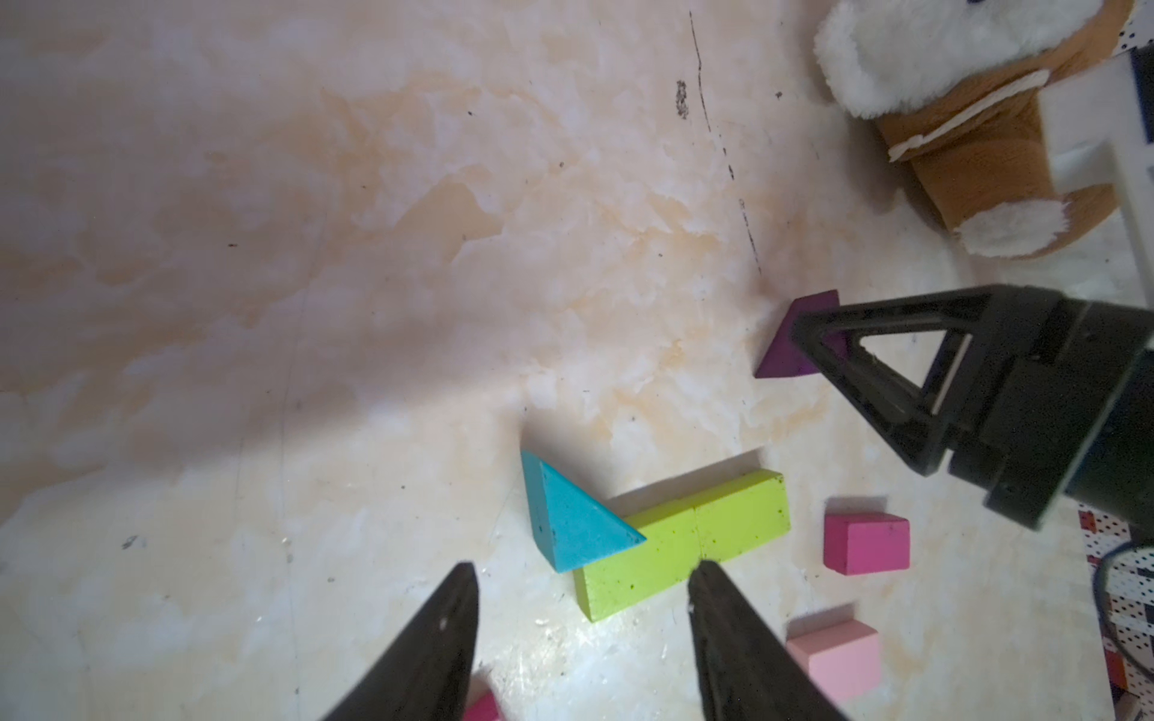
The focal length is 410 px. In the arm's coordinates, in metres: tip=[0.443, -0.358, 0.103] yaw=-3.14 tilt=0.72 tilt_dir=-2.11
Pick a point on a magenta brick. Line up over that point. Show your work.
Magenta brick: at (867, 539)
Where the gripper would land: (501, 510)
Error right in the picture ≈ 0.216 m
Error up in the picture ≈ -0.031 m
Picture right, in the arm's axes = (cos(yaw), sin(yaw)) = (cos(-3.14), sin(-3.14)) = (-1.000, -0.002)
Picture up, in the arm's axes = (-sin(yaw), cos(yaw)) = (0.002, -1.000)
Move = error right × picture right + error up × picture up = 0.216 × (-1.000, -0.002) + (-0.031) × (0.002, -1.000) = (-0.216, 0.031) m
Target = tip + move = (0.443, -0.358) + (-0.216, 0.031) = (0.227, -0.327) m
Distance to move = √((-0.216)² + 0.031²) = 0.218 m
Already lined up (within 0.02 m)? 0.218 ≥ 0.02, so no
